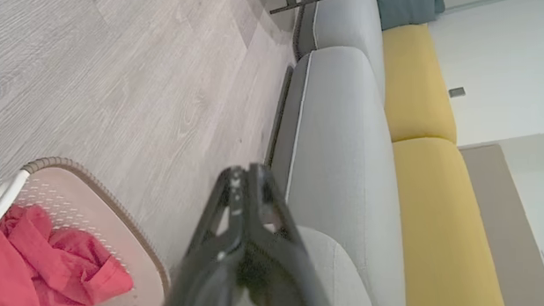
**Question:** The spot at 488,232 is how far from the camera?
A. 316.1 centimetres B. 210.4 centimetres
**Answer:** B. 210.4 centimetres

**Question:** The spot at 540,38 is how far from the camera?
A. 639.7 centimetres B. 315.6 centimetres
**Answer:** B. 315.6 centimetres

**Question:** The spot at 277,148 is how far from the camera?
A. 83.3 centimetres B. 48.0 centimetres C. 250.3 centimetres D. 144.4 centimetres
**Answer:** D. 144.4 centimetres

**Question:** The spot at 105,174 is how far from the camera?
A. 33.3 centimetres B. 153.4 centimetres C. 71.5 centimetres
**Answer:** C. 71.5 centimetres

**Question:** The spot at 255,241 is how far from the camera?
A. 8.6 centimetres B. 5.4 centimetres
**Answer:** A. 8.6 centimetres

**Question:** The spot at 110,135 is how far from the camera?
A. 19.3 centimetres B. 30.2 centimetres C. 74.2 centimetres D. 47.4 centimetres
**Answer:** C. 74.2 centimetres

